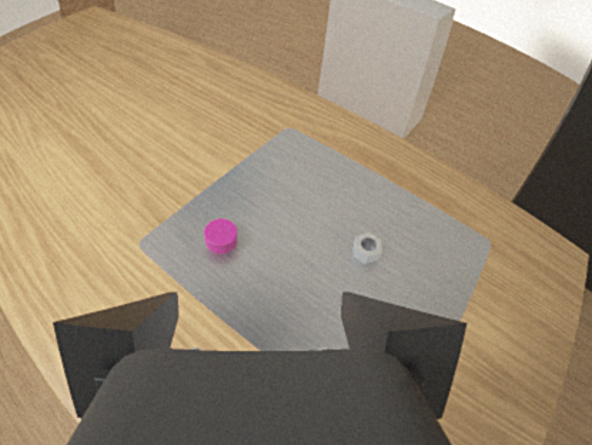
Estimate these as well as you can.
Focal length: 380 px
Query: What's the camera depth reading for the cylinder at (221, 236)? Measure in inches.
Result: 20.7
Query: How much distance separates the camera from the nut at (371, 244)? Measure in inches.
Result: 22.3
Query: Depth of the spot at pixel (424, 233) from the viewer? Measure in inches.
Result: 23.6
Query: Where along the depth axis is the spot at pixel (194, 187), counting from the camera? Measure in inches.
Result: 24.1
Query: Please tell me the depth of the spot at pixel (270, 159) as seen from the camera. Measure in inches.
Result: 26.4
